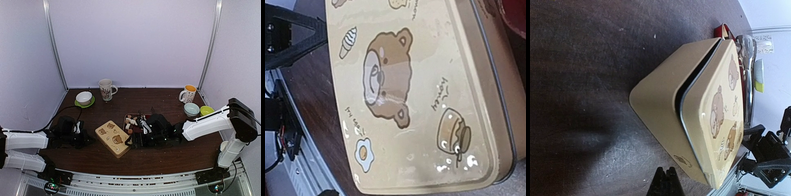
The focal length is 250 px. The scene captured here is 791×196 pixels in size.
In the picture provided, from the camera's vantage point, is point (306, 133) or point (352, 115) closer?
point (352, 115)

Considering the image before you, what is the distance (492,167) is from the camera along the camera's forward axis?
0.302 ft

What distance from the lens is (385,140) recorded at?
0.14 metres

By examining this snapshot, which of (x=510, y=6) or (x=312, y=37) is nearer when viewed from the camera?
(x=510, y=6)

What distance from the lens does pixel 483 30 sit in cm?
11.0

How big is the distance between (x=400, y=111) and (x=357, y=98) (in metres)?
0.04

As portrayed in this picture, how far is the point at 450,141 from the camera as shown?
108mm

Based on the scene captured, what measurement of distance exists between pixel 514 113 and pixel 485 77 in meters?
0.02

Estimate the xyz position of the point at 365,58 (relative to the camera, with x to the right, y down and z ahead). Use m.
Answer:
(-0.019, -0.025, 0.158)

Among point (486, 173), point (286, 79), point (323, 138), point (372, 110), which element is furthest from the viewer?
point (286, 79)

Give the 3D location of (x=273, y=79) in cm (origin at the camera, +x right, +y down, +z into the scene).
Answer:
(-30.6, -3.9, 57.0)

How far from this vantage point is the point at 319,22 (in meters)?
0.23

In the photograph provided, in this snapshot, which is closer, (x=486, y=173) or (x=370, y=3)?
(x=486, y=173)

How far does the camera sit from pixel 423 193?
12.1 cm

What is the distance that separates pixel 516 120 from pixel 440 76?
0.04 meters

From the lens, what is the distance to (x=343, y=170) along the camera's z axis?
0.28 m

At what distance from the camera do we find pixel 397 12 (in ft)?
0.44

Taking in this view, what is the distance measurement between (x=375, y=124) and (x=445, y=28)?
7.2cm

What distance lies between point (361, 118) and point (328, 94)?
0.17 m

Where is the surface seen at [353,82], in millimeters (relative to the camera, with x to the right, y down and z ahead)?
(-29, -10, 168)

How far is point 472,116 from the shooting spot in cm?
10.0

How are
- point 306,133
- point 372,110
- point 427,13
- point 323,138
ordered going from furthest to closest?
point 306,133 > point 323,138 > point 372,110 > point 427,13

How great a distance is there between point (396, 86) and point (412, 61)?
0.060 ft
